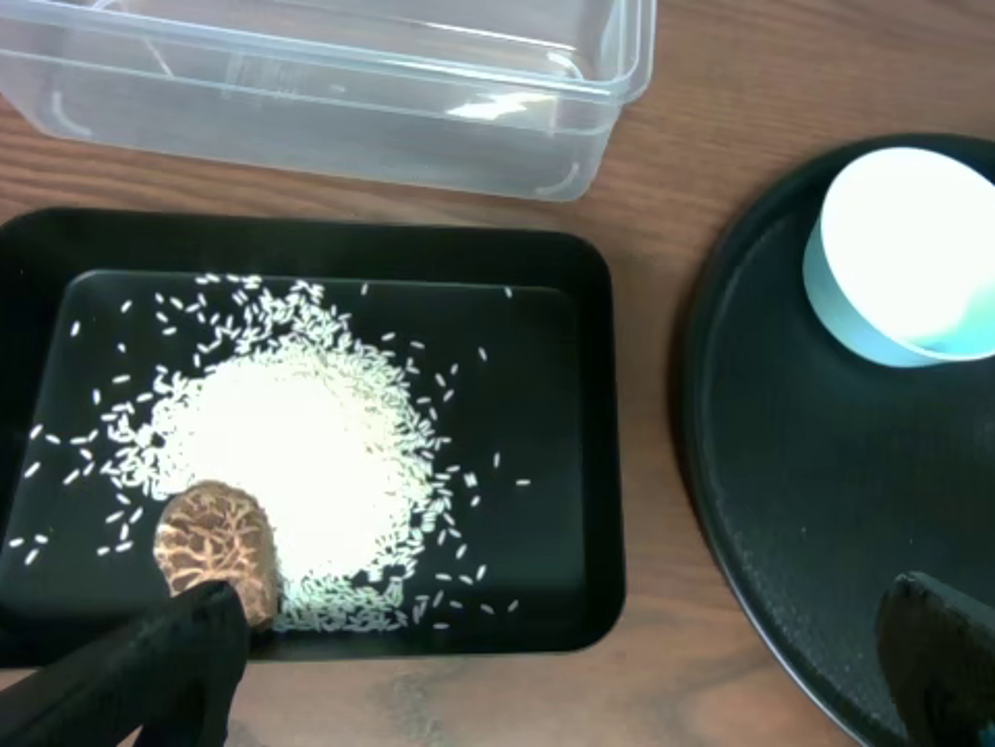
(1) If the arm reached for the image centre instead of the shallow black tray at <875, 474>, which way would it be off from the shallow black tray at <875, 474>, right or left?
(1) right
(2) left
Solution: 2
(2) Which side, left or right, should the arm veer to deliberately nudge the shallow black tray at <875, 474>?
(1) left
(2) right
Solution: 2
